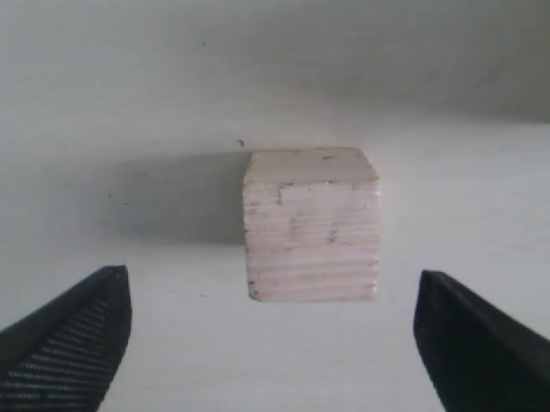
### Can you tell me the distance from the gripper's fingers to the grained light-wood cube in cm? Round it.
4

